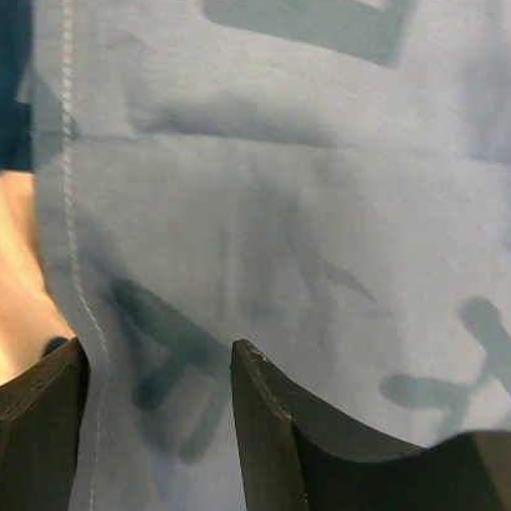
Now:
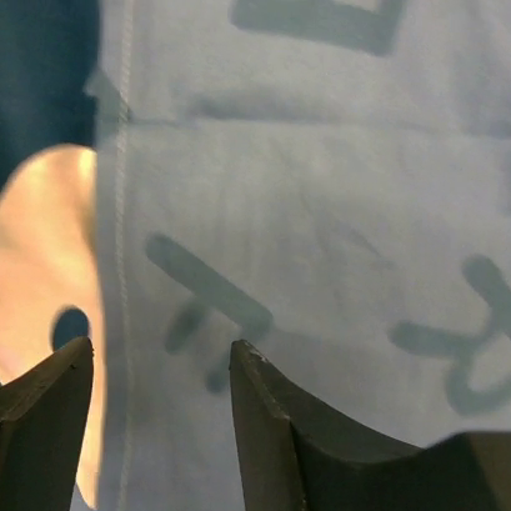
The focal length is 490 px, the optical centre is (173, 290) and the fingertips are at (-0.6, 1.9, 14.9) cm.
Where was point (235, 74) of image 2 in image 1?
[206, 80]
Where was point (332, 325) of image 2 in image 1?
[315, 376]
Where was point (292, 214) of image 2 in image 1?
[275, 251]
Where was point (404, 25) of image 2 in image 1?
[412, 28]
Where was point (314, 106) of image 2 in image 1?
[302, 123]
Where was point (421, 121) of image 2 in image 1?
[425, 144]
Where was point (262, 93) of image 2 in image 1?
[241, 105]
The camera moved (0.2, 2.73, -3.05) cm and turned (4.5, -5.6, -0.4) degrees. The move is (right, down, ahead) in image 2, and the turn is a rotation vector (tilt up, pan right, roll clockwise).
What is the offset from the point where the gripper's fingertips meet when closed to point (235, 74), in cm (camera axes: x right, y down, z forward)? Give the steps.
Match in image 1: (206, 80)
Lens distortion: small
Corrected for the turn = (206, 80) rotated by (-4.5, 5.6, 0.4) degrees = (254, 122)
Disparity in y = 122 − 74 = 48 px
Pixels from centre = 122 − 290 = -168 px
Depth = (focal length × move down − pixels from centre × move ahead) ÷ disparity = (490 × 2.73 − (-168) × (-3.05)) ÷ 48 = (1337.7 − 512.4) ÷ 48 = 825.3 ÷ 48 = 17.2 cm
Right of the camera = (x − centre x) × depth ÷ focal length = (235 − 173) × 17.2 ÷ 490 = 2.2 cm
Down from the camera = (y − centre y) × depth ÷ focal length = (74 − 290) × 17.2 ÷ 490 = -7.6 cm
From the fingertips = (right, down, depth) − fingertips = (2.2, -7.6, 17.2) − (-0.6, 1.9, 14.9) = (2.8, -9.5, 2.3) cm
Between the fingers? no
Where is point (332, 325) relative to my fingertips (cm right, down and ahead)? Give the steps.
Match in image 1: (315, 376)
Lens distortion: small
Corrected for the turn = (315, 376) rotated by (-4.5, 5.6, 0.4) degrees = (371, 421)
Disparity in y = 421 − 325 = 96 px
Pixels from centre = 421 − 290 = 131 px
Depth = (focal length × move down − pixels from centre × move ahead) ÷ disparity = (490 × 2.73 − 131 × (-3.05)) ÷ 96 = (1337.7 − (-399.55)) ÷ 96 = 1737.25 ÷ 96 = 18.1 cm
Right of the camera = (x − centre x) × depth ÷ focal length = (332 − 173) × 18.1 ÷ 490 = 5.9 cm
Down from the camera = (y − centre y) × depth ÷ focal length = (325 − 290) × 18.1 ÷ 490 = 1.3 cm
From the fingertips = (right, down, depth) − fingertips = (5.9, 1.3, 18.1) − (-0.6, 1.9, 14.9) = (6.5, -0.6, 3.2) cm
Between the fingers? no
